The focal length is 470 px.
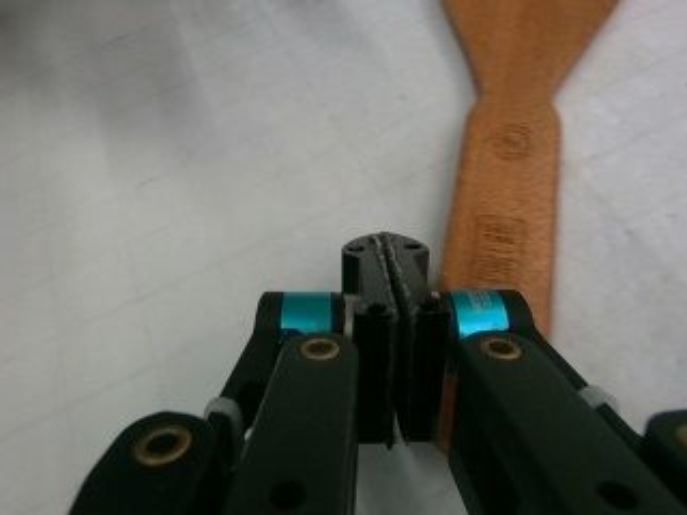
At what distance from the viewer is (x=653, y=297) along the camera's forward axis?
106 millimetres

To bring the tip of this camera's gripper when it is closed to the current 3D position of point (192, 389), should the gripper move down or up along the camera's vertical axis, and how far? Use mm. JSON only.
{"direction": "down", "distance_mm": 25}

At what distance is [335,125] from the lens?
0.147m

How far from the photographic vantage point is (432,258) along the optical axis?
0.116m

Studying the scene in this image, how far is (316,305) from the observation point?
7.9 cm

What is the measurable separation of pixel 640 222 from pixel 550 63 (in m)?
0.056

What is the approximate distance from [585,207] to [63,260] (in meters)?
0.146

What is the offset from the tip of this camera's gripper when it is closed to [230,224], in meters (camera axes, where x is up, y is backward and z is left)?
(0.016, -0.021, 0.039)

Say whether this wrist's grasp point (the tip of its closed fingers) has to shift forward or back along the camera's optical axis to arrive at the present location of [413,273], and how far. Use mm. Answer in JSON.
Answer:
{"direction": "back", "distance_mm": 28}

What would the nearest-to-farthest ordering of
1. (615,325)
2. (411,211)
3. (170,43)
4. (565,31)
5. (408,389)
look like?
1. (408,389)
2. (615,325)
3. (411,211)
4. (565,31)
5. (170,43)

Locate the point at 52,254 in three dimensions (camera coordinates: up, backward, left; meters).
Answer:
(0.001, -0.138, 0.087)

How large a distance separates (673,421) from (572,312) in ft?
0.181

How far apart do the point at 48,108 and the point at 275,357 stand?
15.9 cm

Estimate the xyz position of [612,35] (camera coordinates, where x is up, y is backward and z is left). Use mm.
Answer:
(71, -149, -85)

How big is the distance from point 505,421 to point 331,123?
113 millimetres

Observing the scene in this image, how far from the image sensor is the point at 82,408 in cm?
11.2

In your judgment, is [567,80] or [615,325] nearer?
[615,325]

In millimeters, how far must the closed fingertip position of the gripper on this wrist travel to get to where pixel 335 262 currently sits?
14

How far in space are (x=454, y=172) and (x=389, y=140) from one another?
2.2cm

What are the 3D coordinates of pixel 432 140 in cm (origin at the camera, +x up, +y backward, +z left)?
(3.4, -13.8, -2.6)

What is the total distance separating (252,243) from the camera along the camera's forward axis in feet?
0.423

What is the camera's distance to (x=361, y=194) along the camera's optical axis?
0.132 metres

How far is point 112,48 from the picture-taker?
18.6 cm

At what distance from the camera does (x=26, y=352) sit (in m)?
0.122

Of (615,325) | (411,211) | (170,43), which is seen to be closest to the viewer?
(615,325)

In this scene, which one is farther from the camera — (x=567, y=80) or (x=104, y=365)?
(x=567, y=80)

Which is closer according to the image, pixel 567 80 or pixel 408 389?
pixel 408 389
